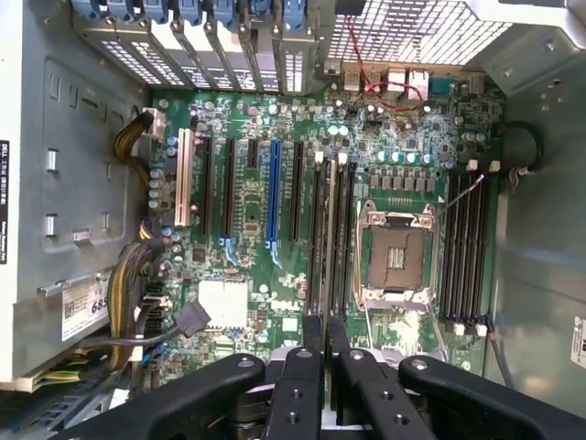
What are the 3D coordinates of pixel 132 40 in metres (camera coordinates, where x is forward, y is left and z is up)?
(0.230, 0.103, 0.118)

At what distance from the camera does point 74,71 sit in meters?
0.224

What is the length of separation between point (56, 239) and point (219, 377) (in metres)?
0.177

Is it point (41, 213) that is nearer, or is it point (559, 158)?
point (41, 213)

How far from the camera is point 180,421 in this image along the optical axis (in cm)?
8.2

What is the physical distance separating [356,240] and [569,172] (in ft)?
0.545

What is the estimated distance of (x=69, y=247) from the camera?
22.9cm

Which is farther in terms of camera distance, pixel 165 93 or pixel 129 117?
pixel 165 93

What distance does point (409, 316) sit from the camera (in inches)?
13.21

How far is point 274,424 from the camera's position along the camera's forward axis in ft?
0.241

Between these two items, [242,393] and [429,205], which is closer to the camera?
[242,393]

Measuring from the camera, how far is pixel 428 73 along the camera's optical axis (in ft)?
0.974

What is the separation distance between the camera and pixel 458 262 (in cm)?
33.1

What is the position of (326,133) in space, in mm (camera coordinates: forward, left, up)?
(327, -31, 82)

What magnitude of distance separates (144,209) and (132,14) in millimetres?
170

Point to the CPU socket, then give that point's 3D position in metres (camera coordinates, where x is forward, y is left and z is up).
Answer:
(396, 257), at (0.332, -0.096, -0.030)

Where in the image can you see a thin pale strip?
(330, 217)

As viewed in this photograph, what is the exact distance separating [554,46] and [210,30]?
20.8 cm

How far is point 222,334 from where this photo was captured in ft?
1.093
